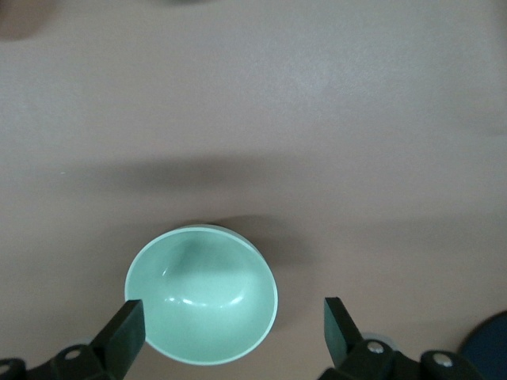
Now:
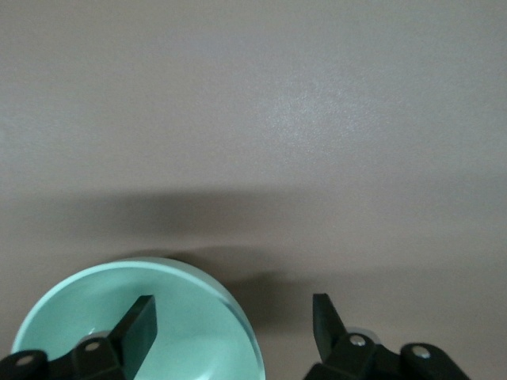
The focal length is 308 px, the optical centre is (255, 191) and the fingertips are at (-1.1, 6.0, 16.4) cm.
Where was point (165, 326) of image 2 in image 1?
[210, 265]
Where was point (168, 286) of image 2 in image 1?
[213, 240]
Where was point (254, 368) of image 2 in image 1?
[272, 297]
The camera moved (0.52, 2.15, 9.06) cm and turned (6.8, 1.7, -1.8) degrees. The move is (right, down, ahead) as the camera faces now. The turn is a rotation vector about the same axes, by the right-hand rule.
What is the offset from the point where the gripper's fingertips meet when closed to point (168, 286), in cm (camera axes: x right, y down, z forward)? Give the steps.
Match in image 1: (213, 240)
Lens distortion: small
Corrected for the turn = (213, 240) rotated by (-6.8, -1.7, 1.8) degrees = (200, 277)
Shift in x = 200 - 168 = 32 px
Pixels from centre = 200 - 255 = -55 px
Depth = (focal length * move right - pixels from centre * move ahead) / shift = (308 * 0.52 - (-55) * 9.06) / 32 = (160.16 - (-498.3)) / 32 = 658.46 / 32 = 20.6 cm
Right of the camera = (x - centre x) * depth / focal length = (168 - 255) * 20.6 / 308 = -5.8 cm
Down from the camera = (y - centre y) * depth / focal length = (286 - 191) * 20.6 / 308 = 6.4 cm
Offset = (right, down, depth) - fingertips = (-5.8, 6.4, 20.6) - (-1.1, 6.0, 16.4) = (-4.7, 0.4, 4.2) cm
Between the fingers? no
